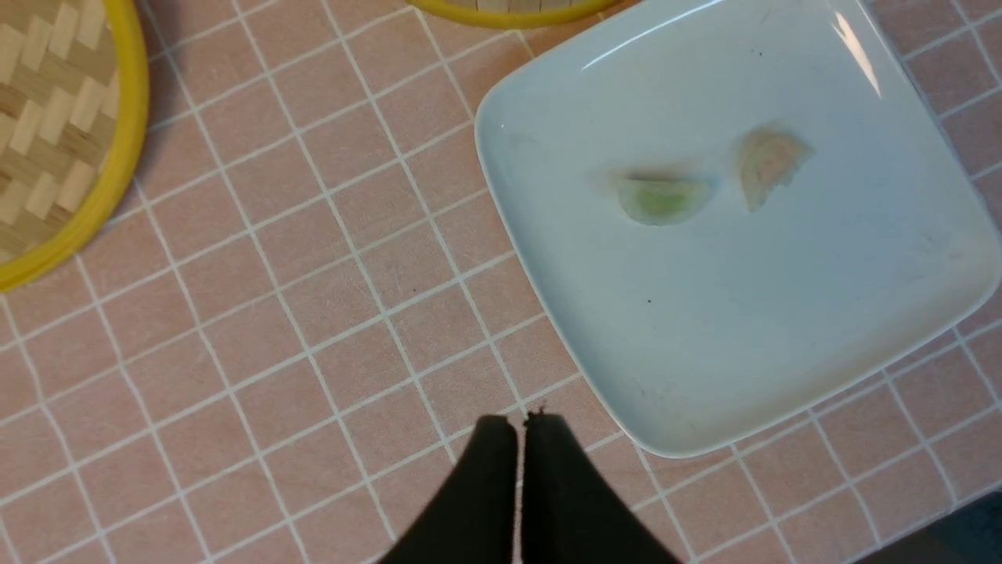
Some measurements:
The pale green translucent crescent dumpling at 659,202 measures 1.0 inches across.
